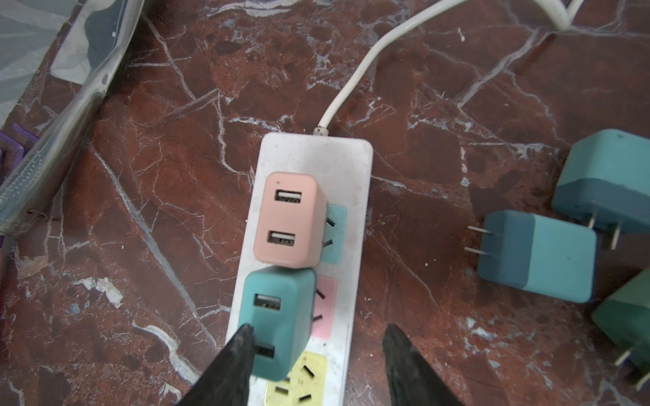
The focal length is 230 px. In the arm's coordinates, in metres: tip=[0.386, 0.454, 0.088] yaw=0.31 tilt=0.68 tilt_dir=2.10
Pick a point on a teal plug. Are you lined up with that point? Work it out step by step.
Teal plug: at (278, 317)
Where the gripper would land if lowered vertically: (331, 310)
Gap right in the image ≈ -0.017 m
Gap up in the image ≈ 0.005 m (measured in the arm's xy plane; from this camera angle, the point appears below the landing spot)
Image right, in the arm's axes = (cos(yaw), sin(yaw)) = (cos(0.31), sin(0.31)) = (0.952, 0.305)
Image up, in the arm's axes = (-sin(yaw), cos(yaw)) = (-0.305, 0.952)
Move = gap right · image right + gap up · image up = -0.017 · (0.952, 0.305) + 0.005 · (-0.305, 0.952) = (-0.018, 0.000) m
New position = tip + move = (0.386, 0.454) + (-0.018, 0.000) = (0.368, 0.454) m
Length of the move = √((-0.018)² + 0.000²) = 0.018 m
Lined up (within 0.02 m)? 0.018 < 0.02, so yes
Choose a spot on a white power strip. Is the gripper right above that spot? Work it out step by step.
White power strip: at (351, 168)
Where the gripper would land if lowered vertically: (331, 310)
Gap right in the image ≈ 0.014 m
Gap up in the image ≈ 0.082 m
Image right, in the arm's axes = (cos(yaw), sin(yaw)) = (cos(0.31), sin(0.31)) = (0.952, 0.305)
Image up, in the arm's axes = (-sin(yaw), cos(yaw)) = (-0.305, 0.952)
Move = gap right · image right + gap up · image up = 0.014 · (0.952, 0.305) + 0.082 · (-0.305, 0.952) = (-0.012, 0.082) m
New position = tip + move = (0.386, 0.454) + (-0.012, 0.082) = (0.374, 0.536) m
Length of the move = √((-0.012)² + 0.082²) = 0.083 m
Lined up (within 0.02 m)? 0.083 ≥ 0.02, so no
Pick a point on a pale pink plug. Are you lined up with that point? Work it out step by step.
Pale pink plug: at (286, 219)
Where the gripper would land if lowered vertically: (331, 310)
Gap right in the image ≈ -0.014 m
Gap up in the image ≈ 0.044 m
Image right, in the arm's axes = (cos(yaw), sin(yaw)) = (cos(0.31), sin(0.31)) = (0.952, 0.305)
Image up, in the arm's axes = (-sin(yaw), cos(yaw)) = (-0.305, 0.952)
Move = gap right · image right + gap up · image up = -0.014 · (0.952, 0.305) + 0.044 · (-0.305, 0.952) = (-0.027, 0.038) m
New position = tip + move = (0.386, 0.454) + (-0.027, 0.038) = (0.359, 0.492) m
Length of the move = √((-0.027)² + 0.038²) = 0.047 m
Lined up (within 0.02 m)? 0.047 ≥ 0.02, so no
